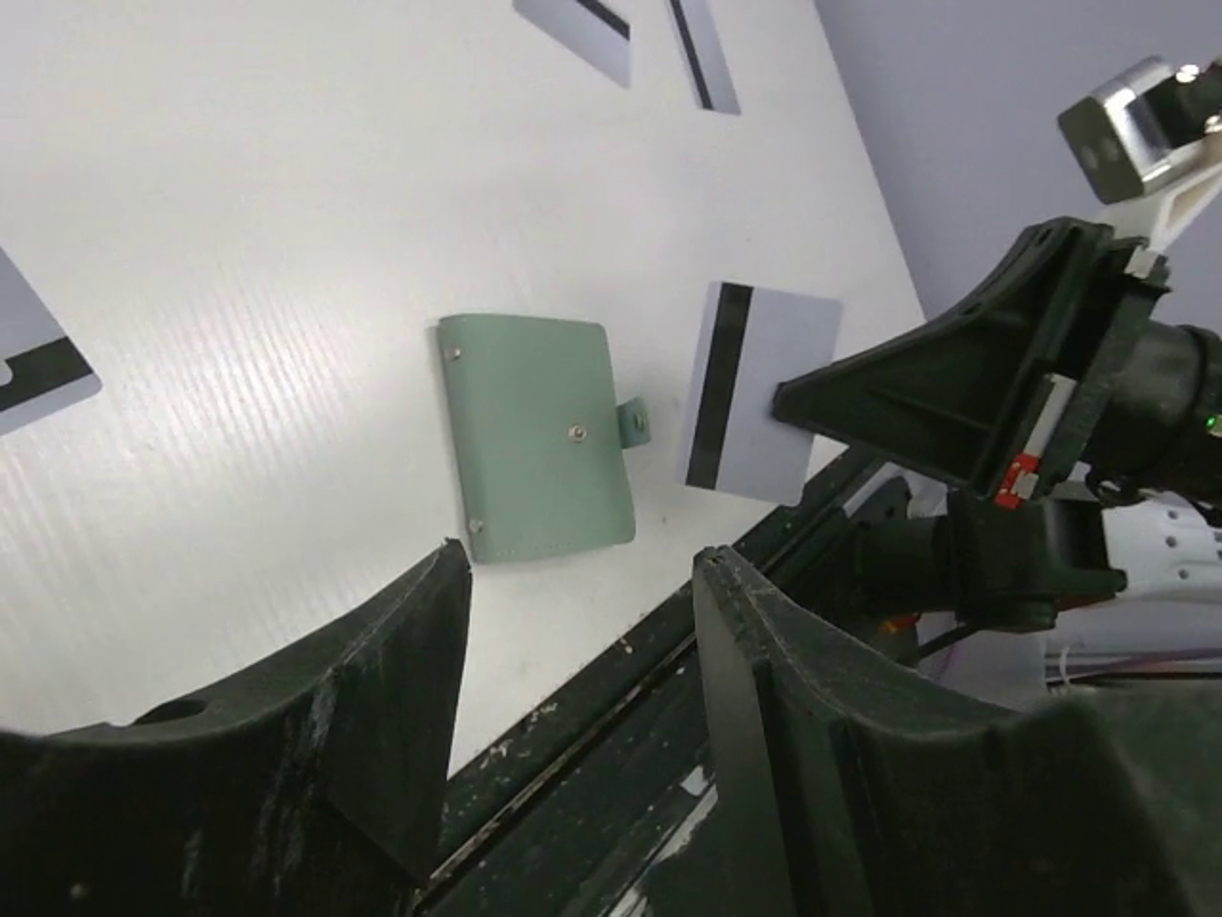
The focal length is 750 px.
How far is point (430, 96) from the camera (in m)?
0.336
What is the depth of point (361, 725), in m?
0.086
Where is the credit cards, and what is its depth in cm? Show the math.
Location: (757, 388)
Endpoints: (738, 496), (776, 292)
Size in the image = sqrt((776 - 738)^2 + (496 - 292)^2) = 208 px
Real size ≈ 8.4 cm
Distance = focal length * real size / size in the image = 750 * 8.4 / 208 = 30.3 cm
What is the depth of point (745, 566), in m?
0.128
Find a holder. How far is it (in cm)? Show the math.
Location: (535, 436)
Endpoints: (532, 318), (568, 555)
Size in the image = sqrt((568 - 532)^2 + (555 - 318)^2) = 240 px
Real size ≈ 10.3 cm
Distance = focal length * real size / size in the image = 750 * 10.3 / 240 = 32.2 cm
